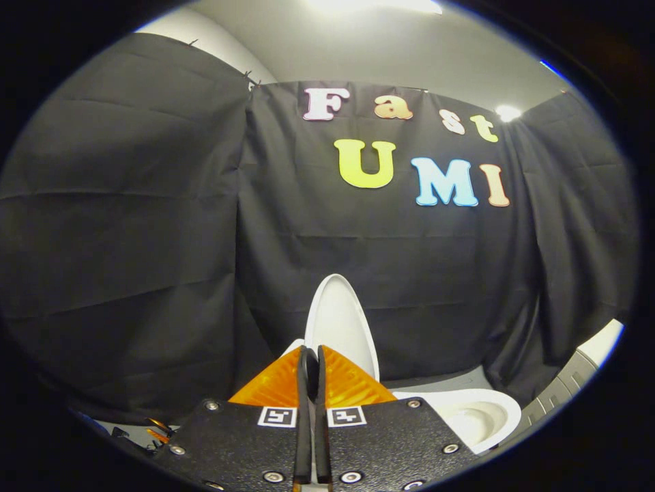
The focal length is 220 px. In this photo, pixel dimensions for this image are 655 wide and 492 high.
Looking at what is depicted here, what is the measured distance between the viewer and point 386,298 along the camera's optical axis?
1.044 m

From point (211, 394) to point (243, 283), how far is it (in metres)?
0.628

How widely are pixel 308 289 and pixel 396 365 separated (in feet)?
2.256

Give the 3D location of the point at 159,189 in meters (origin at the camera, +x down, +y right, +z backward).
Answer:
(-0.230, -0.566, -0.585)

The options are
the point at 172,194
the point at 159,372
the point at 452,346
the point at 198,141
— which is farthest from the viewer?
the point at 452,346

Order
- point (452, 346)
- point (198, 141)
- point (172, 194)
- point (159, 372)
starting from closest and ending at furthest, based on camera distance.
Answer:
point (159, 372) < point (172, 194) < point (198, 141) < point (452, 346)

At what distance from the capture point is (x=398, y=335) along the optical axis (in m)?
1.024

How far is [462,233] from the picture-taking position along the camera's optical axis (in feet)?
3.477

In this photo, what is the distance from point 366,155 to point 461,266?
0.852m

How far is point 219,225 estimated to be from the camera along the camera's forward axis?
888mm

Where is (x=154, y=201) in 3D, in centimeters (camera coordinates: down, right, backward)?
(-17.6, -56.9, -56.7)

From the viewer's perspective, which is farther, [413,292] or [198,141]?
[413,292]

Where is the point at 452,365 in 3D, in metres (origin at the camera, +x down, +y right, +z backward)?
(0.793, 0.752, -0.994)

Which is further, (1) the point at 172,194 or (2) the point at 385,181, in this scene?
(2) the point at 385,181

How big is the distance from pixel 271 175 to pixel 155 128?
636mm

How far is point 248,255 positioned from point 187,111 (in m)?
0.831

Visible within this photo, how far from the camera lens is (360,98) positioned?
115.3cm

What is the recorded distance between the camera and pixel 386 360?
3.343 feet

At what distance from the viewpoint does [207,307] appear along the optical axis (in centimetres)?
75.8

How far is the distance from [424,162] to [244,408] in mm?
1348

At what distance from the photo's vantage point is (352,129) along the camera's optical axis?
3.734ft

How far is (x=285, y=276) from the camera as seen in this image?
3.428 feet

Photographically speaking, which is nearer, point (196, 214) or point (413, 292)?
point (196, 214)
